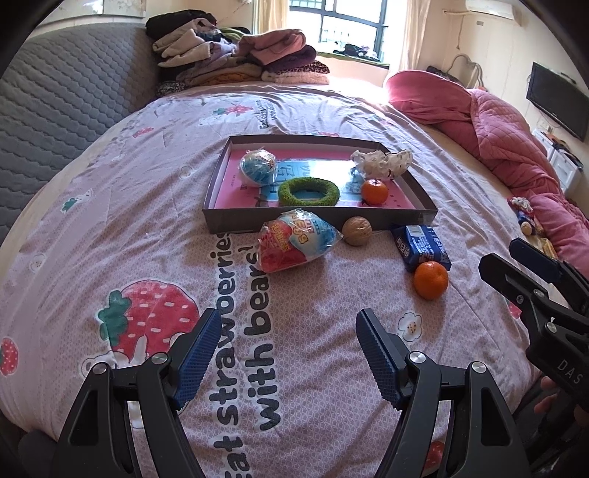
(1) Please work out how wide the red-blue snack bag at (293,239) is. I need it in mm. Number only.
Solution: 50
(2) How long is the red-blue snack bag at (293,239) from one end to the other, in mm? Number only.
Solution: 71
(3) How far would I have to move to get from the orange at (430,279) to the blue pack at (418,243) in a straight line, in mm? Number only.
Solution: 51
